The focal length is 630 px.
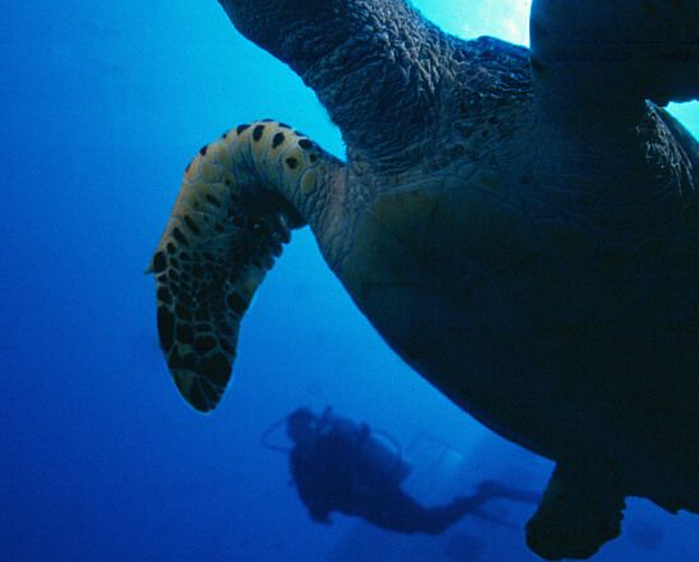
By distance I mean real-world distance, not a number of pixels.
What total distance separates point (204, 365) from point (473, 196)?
971 mm

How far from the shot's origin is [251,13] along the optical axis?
4.51 feet

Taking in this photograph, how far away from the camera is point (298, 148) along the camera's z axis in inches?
60.1

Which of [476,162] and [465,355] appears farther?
[465,355]

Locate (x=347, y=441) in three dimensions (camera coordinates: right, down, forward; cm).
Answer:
(1, 192, 758)

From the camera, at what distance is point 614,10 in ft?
2.72

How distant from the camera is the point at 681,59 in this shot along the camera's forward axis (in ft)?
2.86

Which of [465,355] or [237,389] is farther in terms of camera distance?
[237,389]

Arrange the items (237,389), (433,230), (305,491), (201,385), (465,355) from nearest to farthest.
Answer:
(433,230)
(465,355)
(201,385)
(305,491)
(237,389)

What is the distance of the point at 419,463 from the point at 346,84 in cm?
1447

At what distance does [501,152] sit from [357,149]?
34 cm

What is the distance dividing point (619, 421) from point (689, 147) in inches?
23.9

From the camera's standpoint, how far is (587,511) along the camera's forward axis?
185 centimetres

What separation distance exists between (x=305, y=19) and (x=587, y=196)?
681 mm

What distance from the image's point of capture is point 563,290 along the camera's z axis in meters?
1.17

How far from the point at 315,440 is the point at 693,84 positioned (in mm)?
6968

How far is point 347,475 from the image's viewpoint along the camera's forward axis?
7.61m

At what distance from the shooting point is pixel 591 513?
6.09 feet

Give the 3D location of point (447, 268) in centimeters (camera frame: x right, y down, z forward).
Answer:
(20, -2, 123)

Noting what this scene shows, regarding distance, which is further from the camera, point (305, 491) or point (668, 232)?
point (305, 491)

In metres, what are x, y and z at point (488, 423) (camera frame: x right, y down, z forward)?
(0.40, 0.41, 1.75)

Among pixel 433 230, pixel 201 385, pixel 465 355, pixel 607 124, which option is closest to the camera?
pixel 607 124

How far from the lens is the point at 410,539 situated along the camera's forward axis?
8477 millimetres
